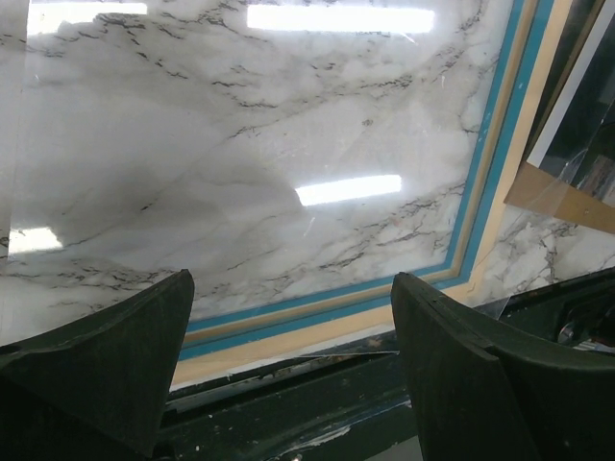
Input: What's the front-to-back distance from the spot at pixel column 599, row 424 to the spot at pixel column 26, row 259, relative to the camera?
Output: around 9.8cm
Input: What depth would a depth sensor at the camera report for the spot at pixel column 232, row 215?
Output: around 18.0cm
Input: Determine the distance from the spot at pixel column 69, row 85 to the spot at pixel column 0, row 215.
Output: around 5.5cm
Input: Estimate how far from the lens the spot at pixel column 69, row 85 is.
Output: around 13.0cm
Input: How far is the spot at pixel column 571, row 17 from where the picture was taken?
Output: around 20.8cm
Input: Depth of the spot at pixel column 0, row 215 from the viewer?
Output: around 13.7cm
